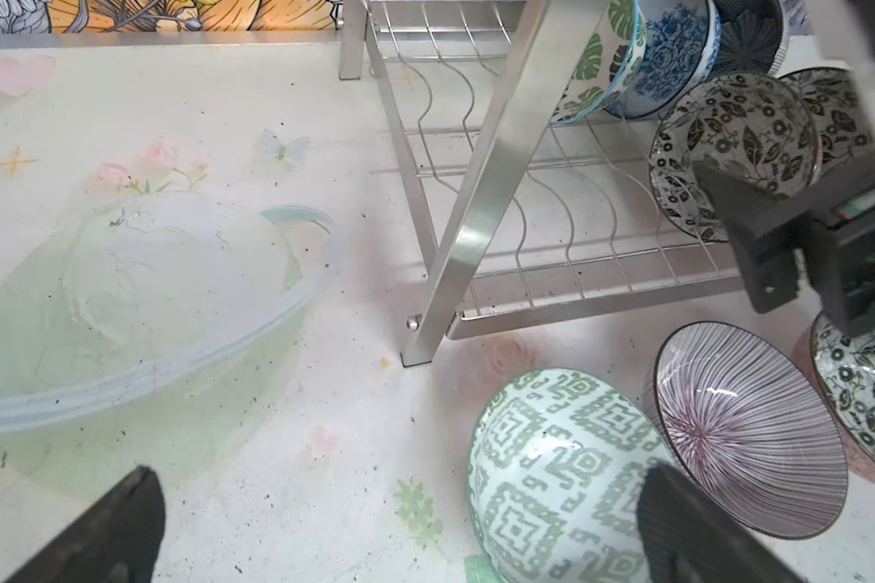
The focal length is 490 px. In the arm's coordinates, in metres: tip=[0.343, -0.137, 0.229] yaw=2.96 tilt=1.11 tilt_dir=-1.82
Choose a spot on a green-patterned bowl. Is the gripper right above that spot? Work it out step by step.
Green-patterned bowl: at (566, 446)
Spot straight below the gripper: (343, 573)
Gap right in the picture ~ 0.135 m
Gap up in the picture ~ 0.061 m
Picture right, in the arm's axes = (cos(yaw), sin(yaw)) = (cos(2.96), sin(2.96)) = (-0.984, 0.181)
Picture up, in the arm's axes = (-sin(yaw), cos(yaw)) = (-0.181, -0.984)
Move = gap right * picture right + gap up * picture up = 0.135 * (-0.984, 0.181) + 0.061 * (-0.181, -0.984) = (-0.144, -0.036) m
Target = tip + move = (0.343, -0.137) + (-0.144, -0.036) = (0.199, -0.173) m
Length of the move = sqrt((-0.144)**2 + (-0.036)**2) = 0.148 m
Lined up (within 0.02 m)? 0.148 >= 0.02, so no
